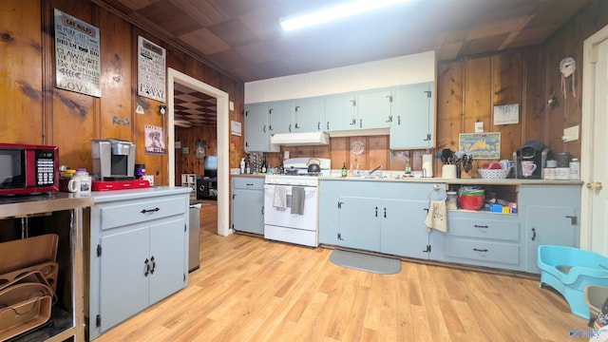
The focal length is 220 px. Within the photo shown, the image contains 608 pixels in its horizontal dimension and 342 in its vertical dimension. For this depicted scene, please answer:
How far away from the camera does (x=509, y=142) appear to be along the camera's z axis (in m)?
2.73

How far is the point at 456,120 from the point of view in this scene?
2918 mm

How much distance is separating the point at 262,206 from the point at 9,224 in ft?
7.51

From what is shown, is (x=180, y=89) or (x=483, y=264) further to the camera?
(x=180, y=89)

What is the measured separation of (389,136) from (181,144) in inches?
280

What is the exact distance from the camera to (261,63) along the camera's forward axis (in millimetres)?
3102

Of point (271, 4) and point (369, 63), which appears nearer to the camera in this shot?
point (271, 4)

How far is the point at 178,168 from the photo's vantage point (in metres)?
7.61

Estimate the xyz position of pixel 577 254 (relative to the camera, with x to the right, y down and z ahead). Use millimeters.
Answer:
(2374, 723, 1917)

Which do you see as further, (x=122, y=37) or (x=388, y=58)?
(x=388, y=58)

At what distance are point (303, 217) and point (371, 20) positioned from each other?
7.73 feet

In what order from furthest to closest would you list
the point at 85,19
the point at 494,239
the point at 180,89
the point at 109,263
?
the point at 180,89, the point at 494,239, the point at 85,19, the point at 109,263

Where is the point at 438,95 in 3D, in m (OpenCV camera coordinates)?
(1.82, -1.02, 2.98)

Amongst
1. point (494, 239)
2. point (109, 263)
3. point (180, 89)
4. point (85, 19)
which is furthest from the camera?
point (180, 89)

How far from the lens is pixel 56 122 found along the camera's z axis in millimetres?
1718

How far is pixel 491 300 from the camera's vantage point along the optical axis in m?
1.81

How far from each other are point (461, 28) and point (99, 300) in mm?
3821

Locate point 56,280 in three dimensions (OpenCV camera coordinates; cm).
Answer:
(-151, 67, 135)

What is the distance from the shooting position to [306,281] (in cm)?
210

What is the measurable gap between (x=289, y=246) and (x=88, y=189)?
2183 mm

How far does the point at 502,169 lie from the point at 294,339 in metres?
2.65

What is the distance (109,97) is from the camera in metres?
2.03

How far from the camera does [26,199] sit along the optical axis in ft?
3.57
